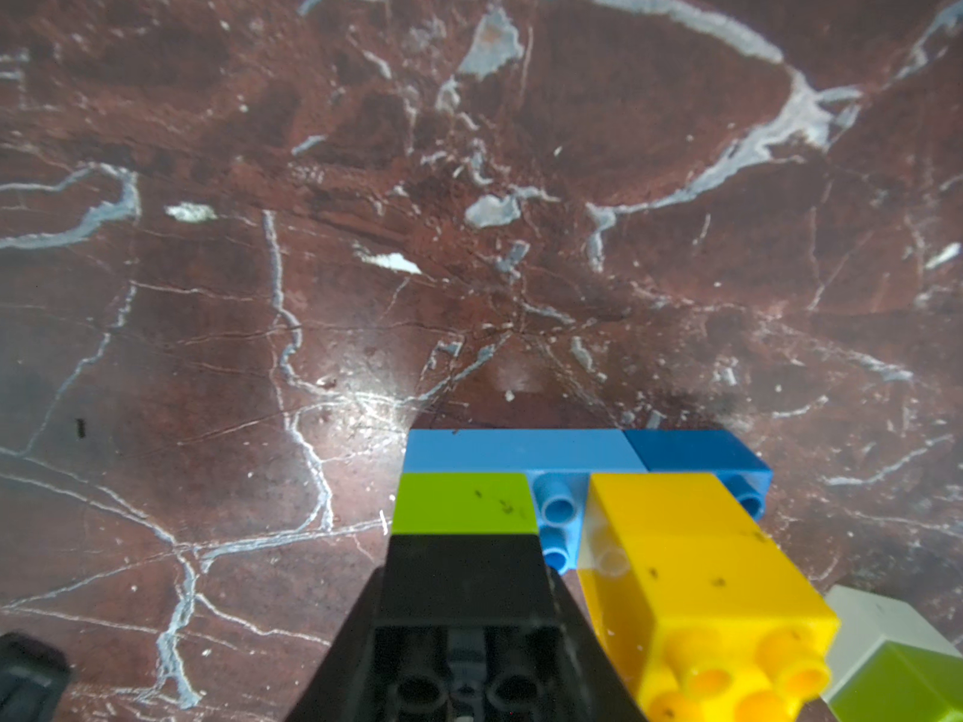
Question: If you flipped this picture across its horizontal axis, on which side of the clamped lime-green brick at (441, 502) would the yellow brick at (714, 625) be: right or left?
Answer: right

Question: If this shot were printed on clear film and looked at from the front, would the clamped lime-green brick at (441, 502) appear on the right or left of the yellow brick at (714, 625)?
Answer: left

